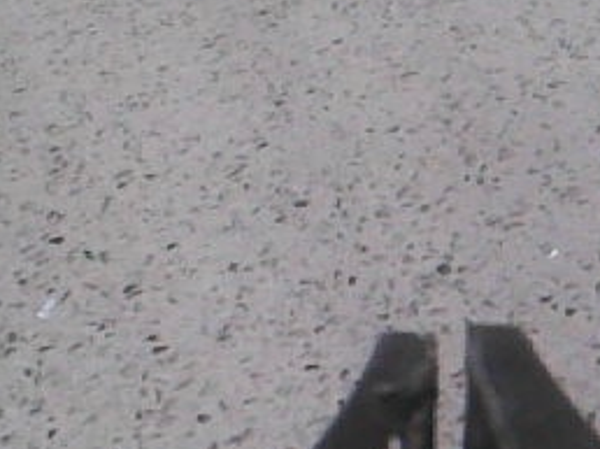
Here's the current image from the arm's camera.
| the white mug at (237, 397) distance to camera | can't see any white mug |
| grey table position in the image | (163, 96) |
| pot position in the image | not in view |
